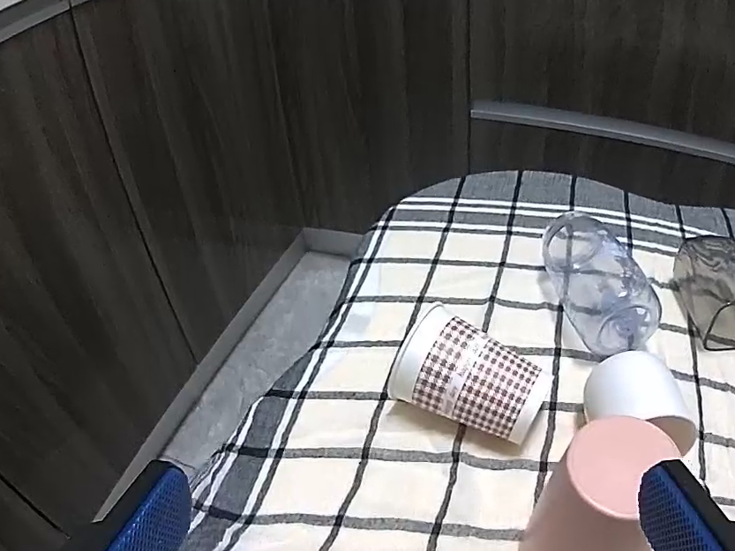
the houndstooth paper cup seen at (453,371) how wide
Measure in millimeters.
Looks like 58 mm.

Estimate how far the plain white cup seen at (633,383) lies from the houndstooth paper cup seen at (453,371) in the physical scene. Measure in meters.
approx 0.112 m

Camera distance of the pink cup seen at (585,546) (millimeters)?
224 mm.

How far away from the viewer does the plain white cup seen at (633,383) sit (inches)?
Looks like 12.2 in.

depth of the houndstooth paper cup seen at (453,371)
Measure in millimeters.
The houndstooth paper cup seen at (453,371) sits about 333 mm away.

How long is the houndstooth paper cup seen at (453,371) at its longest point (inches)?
I'd guess 3.7 in.

